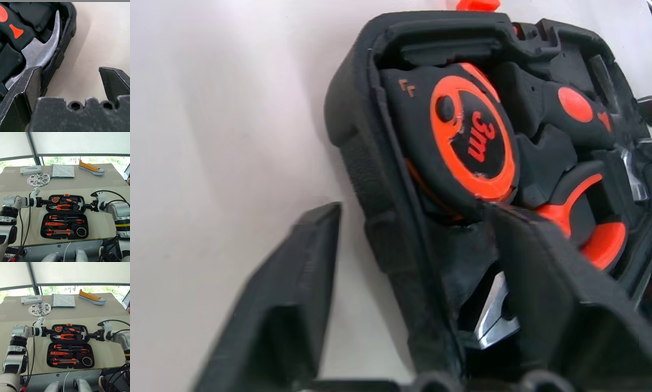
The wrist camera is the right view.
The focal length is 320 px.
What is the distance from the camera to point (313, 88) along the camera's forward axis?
116 millimetres

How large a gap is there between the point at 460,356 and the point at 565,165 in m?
0.103

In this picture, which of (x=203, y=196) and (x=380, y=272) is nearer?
(x=203, y=196)

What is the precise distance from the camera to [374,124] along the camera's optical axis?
92mm

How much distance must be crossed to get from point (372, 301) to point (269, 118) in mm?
70

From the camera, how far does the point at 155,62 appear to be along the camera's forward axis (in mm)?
91

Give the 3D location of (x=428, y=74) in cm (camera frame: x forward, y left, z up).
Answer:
(10.8, -1.2, 4.1)

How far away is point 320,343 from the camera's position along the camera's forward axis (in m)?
0.074

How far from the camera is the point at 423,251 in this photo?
0.092 metres

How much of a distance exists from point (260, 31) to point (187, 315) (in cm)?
9.2

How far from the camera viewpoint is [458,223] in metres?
0.108

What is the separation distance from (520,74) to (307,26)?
93 mm

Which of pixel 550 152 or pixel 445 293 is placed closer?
pixel 445 293

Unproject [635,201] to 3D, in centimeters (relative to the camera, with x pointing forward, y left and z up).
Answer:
(17.2, -13.0, -0.3)

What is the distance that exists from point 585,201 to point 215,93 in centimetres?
15.7

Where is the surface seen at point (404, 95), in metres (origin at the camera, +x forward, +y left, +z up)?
(0.099, -0.004, 0.031)

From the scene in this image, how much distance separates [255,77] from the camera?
0.106 meters

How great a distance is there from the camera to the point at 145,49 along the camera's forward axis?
0.090 m

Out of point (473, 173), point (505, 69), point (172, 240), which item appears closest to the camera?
point (172, 240)

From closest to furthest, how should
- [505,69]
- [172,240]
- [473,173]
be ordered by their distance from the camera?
[172,240] → [473,173] → [505,69]

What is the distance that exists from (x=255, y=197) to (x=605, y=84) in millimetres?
212

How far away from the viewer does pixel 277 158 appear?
0.103 metres

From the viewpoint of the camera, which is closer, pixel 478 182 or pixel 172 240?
pixel 172 240
